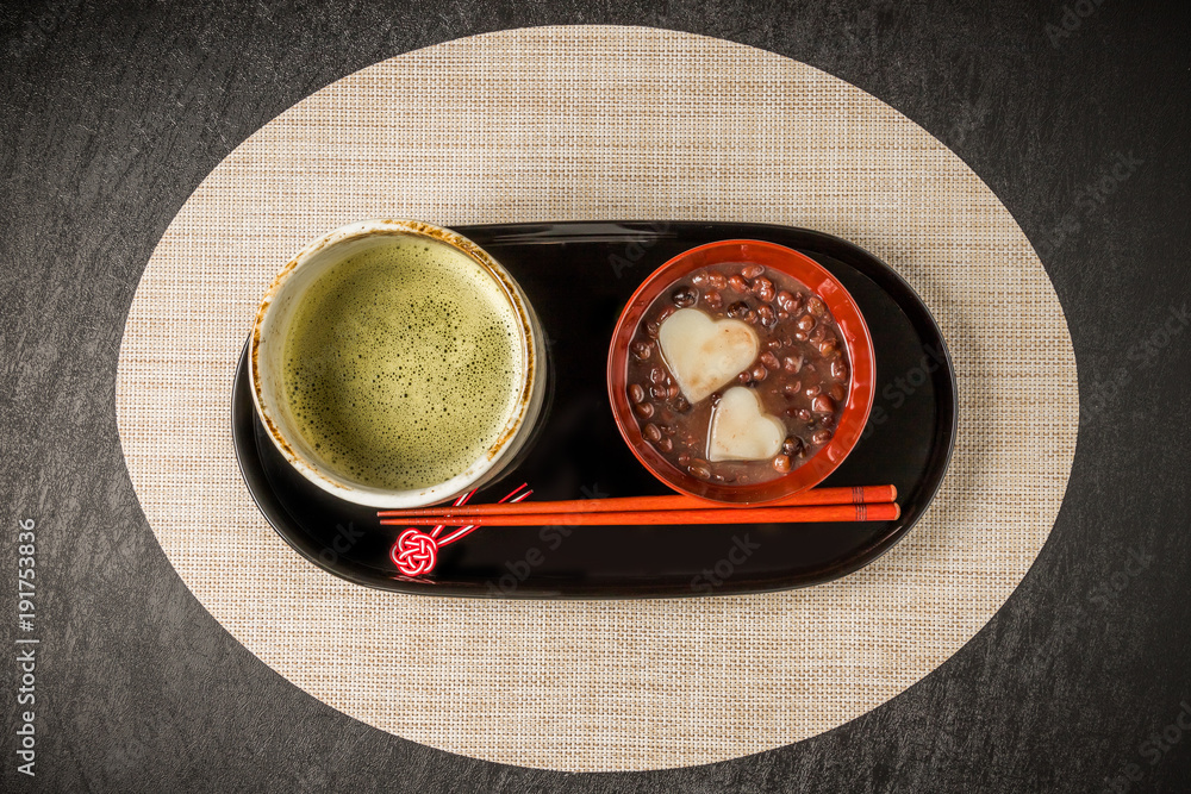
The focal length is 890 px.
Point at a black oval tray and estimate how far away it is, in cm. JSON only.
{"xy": [600, 454], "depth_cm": 38.7}
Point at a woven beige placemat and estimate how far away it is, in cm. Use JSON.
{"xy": [603, 169], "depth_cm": 40.5}
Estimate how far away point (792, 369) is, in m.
0.363
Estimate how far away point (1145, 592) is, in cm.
46.4
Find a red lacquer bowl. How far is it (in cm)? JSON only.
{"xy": [853, 354], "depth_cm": 35.8}
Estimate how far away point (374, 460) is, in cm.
35.2
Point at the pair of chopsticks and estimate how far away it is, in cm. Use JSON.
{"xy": [659, 511], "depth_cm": 38.0}
